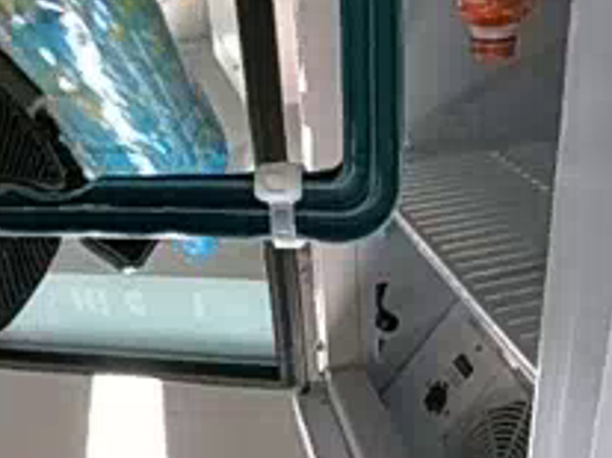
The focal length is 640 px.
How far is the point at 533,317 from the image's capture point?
1.530 feet

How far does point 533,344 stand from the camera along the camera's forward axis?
0.437m

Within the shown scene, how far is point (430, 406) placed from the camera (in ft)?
2.708

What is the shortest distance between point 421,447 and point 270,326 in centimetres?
24.6

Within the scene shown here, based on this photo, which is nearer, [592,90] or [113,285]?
[592,90]

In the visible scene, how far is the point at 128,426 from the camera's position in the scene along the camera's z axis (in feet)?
6.367

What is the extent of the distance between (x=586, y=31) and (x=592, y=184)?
0.176 ft

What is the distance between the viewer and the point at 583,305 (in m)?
0.254

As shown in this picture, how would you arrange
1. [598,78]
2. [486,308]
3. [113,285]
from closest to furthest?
[598,78], [486,308], [113,285]

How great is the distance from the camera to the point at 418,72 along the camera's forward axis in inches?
28.48

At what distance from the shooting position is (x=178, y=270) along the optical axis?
879mm

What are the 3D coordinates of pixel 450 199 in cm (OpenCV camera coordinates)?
(14.4, -3.0, 65.5)

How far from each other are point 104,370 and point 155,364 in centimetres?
8.5

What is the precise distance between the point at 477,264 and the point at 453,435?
323 mm

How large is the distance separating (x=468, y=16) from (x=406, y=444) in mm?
544

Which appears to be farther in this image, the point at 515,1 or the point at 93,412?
the point at 93,412

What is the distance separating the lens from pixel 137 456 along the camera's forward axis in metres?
1.937

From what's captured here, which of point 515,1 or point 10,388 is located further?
point 10,388

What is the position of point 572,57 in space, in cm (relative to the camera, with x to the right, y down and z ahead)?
(9.1, -5.9, 22.5)

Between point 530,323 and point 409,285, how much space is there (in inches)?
14.52

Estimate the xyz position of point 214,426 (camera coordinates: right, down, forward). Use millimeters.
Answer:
(-281, 598, 1934)

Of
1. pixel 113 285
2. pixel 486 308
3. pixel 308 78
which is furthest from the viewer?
pixel 113 285

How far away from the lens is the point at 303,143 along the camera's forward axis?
75.8 centimetres
